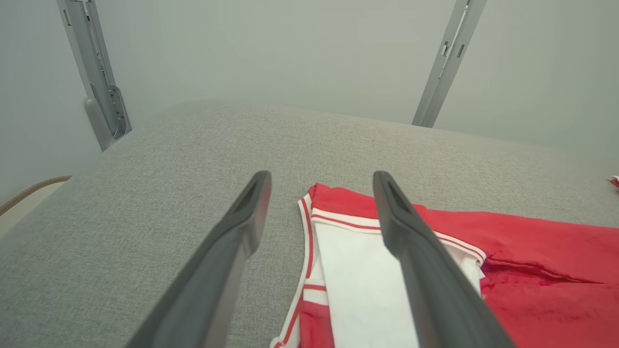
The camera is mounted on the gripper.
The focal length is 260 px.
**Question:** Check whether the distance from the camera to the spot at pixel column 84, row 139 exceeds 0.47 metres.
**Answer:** Yes.

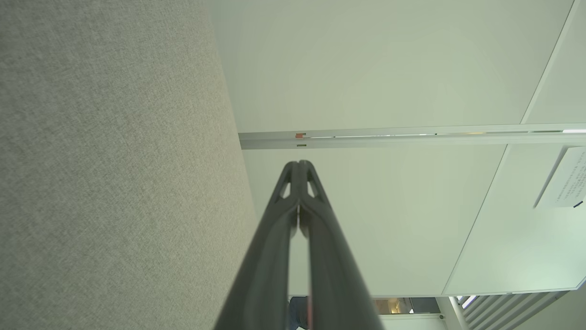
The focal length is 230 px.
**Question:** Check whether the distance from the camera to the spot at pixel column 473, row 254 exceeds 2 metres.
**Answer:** No.

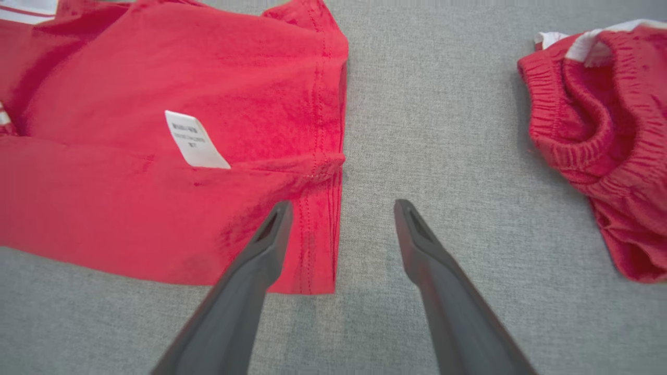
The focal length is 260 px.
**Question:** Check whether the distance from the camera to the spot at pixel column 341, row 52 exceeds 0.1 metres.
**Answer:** Yes.

